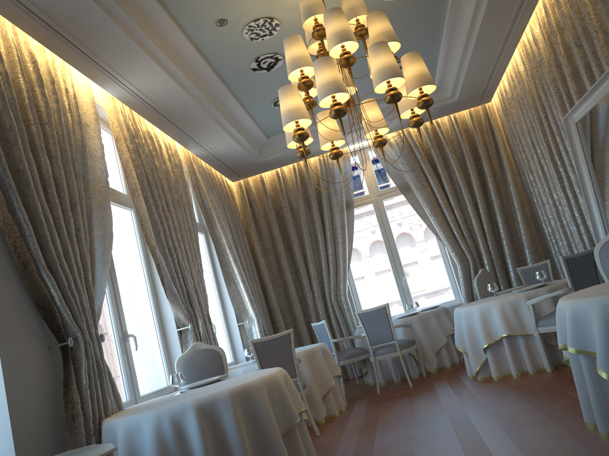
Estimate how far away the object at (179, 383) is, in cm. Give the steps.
Edge pixels: (177, 372), (177, 394)
Real size ≈ 18.2 cm
Size in pixels = 394 − 372 = 22 px
Focal length ≈ 530 px
Depth = focal length × real size / size in pixels = 530 × 18.2 / 22 = 438.5 cm
